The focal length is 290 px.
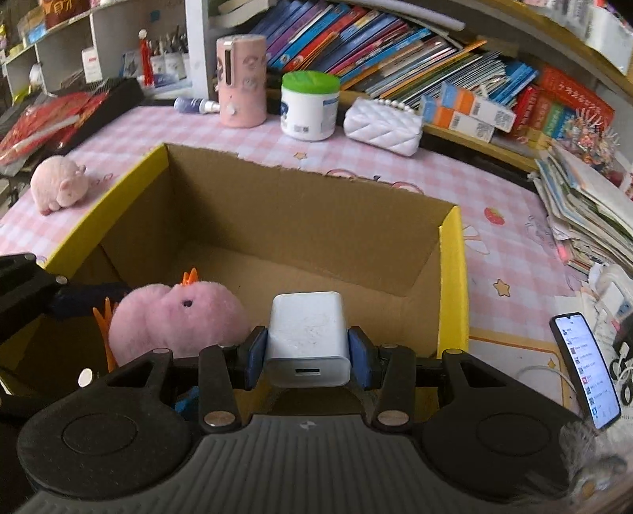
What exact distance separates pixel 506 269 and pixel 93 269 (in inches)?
16.99

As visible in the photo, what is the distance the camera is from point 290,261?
0.286 m

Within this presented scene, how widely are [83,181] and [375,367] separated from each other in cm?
44.0

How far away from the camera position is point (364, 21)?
40.8cm

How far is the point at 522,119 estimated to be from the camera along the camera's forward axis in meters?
0.430

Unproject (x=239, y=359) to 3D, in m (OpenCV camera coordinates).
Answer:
(-0.023, 0.034, 0.098)

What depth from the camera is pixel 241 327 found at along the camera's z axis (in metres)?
0.139

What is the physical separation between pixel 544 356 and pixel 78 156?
80.7 centimetres

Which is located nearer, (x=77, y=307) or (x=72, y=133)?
(x=77, y=307)

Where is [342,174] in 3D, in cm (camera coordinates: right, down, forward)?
(5.1, -12.5, 40.3)

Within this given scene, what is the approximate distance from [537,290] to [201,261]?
40.9cm

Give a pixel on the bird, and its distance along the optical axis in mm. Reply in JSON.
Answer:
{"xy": [178, 320], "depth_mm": 125}

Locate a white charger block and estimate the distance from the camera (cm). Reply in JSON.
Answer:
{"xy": [306, 336], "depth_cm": 13.0}

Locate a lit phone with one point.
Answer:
[585,367]

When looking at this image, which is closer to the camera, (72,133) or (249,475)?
(249,475)

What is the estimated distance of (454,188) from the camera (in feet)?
1.353

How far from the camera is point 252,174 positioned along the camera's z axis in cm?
21.9

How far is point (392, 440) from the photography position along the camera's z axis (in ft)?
0.162

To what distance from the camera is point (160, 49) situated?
61.8 cm

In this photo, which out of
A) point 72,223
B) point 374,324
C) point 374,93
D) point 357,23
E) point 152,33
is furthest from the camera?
point 152,33
